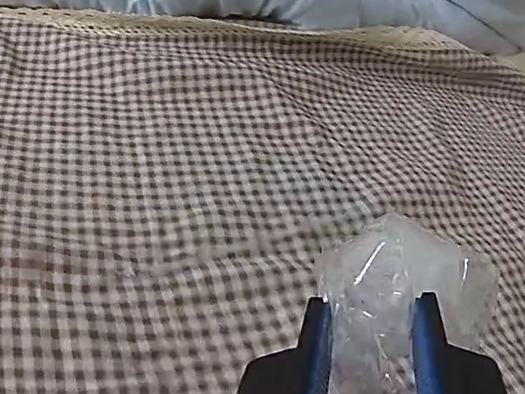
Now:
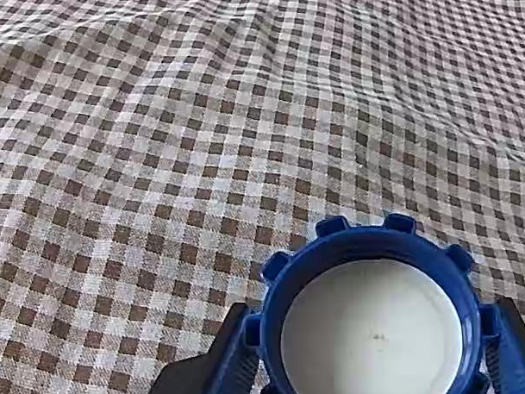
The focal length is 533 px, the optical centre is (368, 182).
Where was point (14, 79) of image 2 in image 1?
out of view
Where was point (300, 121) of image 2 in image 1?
out of view
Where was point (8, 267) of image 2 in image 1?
out of view
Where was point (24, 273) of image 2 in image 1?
out of view
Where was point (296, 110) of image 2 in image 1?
out of view
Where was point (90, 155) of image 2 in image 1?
out of view
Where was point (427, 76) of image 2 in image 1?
out of view
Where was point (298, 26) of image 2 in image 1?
out of view
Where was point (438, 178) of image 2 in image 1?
out of view
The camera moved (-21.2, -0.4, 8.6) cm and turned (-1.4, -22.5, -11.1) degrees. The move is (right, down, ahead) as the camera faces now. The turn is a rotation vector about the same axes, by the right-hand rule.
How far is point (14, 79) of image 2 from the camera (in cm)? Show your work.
In image 1: out of view, so can't triangulate
Depth by eye ≈ 21.3 cm
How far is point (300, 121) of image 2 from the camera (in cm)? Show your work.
In image 1: out of view, so can't triangulate
Depth by eye ≈ 24.5 cm
